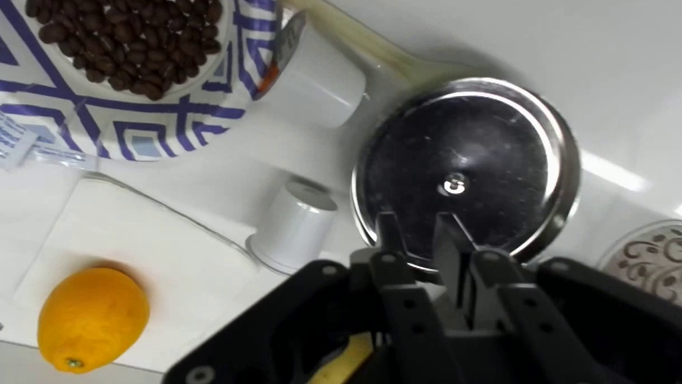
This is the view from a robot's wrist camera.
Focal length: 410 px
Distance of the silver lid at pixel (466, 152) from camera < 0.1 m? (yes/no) No
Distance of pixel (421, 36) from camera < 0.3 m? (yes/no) Yes
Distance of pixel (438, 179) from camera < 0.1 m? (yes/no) No
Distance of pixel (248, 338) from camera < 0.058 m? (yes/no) No
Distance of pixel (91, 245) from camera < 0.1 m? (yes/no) No
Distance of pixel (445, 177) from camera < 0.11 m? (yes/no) No
